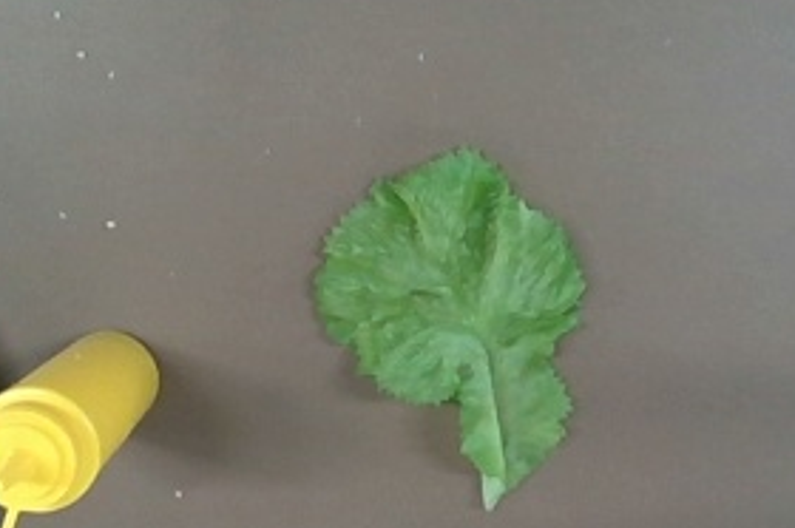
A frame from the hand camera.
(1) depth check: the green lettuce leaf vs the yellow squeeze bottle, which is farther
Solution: The green lettuce leaf.
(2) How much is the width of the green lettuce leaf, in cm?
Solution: 14.3 centimeters.
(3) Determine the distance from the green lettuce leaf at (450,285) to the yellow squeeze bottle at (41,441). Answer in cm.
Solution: 21.4 centimeters.
